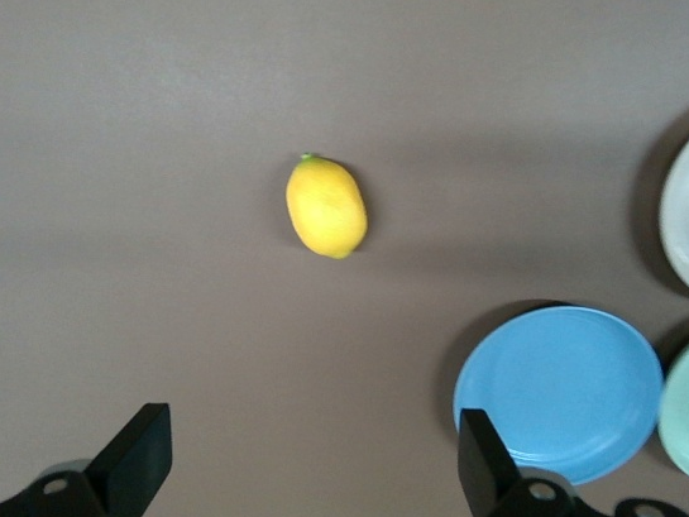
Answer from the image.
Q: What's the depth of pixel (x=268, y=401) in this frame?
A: 51.5cm
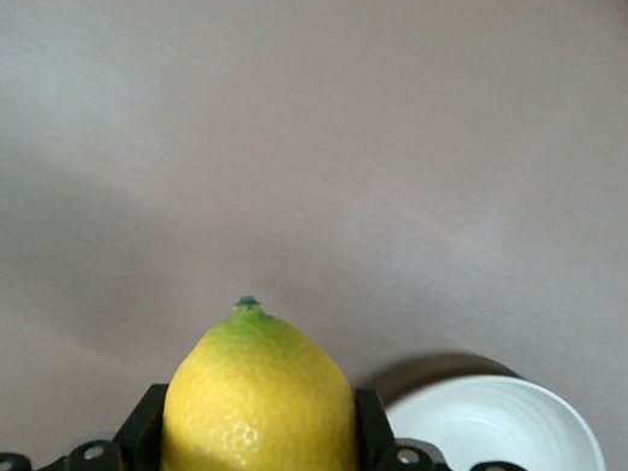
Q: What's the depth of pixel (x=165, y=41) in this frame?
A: 25.3cm
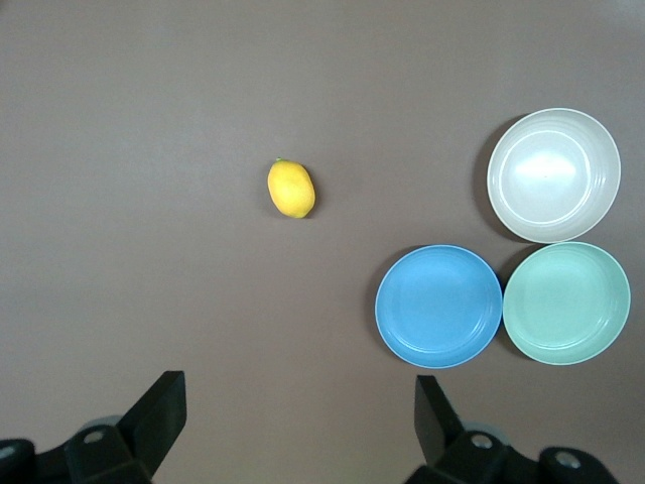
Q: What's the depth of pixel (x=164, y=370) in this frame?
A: 64.8cm
